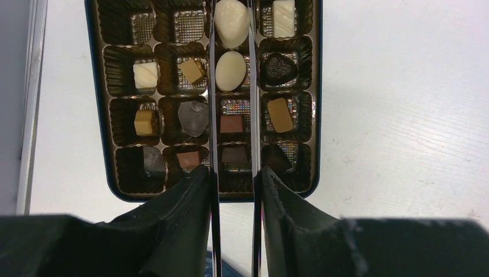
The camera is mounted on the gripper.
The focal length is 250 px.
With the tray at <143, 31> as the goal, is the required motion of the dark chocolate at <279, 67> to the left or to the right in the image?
Left

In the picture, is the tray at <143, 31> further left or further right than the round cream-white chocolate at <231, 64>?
Left

